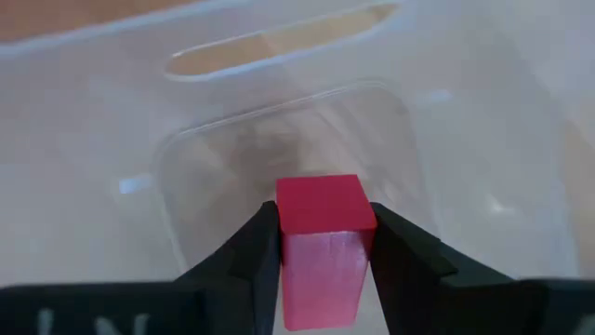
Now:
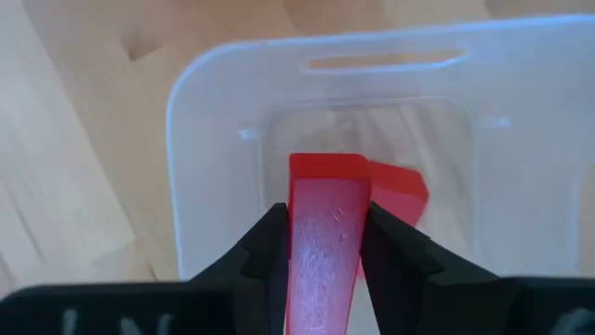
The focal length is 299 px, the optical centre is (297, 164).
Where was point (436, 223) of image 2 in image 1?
hidden
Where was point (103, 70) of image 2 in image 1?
out of view
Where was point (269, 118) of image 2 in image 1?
[158, 156]
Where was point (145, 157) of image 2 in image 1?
out of view
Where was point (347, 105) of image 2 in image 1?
[252, 117]
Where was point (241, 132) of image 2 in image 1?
[124, 184]
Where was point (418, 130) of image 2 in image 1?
[343, 126]
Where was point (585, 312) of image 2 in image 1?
on the gripper
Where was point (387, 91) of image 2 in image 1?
[295, 89]
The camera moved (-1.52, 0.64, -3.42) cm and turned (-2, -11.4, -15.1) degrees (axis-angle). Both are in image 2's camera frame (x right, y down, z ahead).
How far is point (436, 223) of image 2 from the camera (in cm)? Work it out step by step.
Match in image 1: hidden, so can't triangulate
Depth by eye: about 17.0 cm
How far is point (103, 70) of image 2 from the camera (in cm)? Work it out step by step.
Match in image 1: out of view, so can't triangulate
Depth by eye: about 17.8 cm
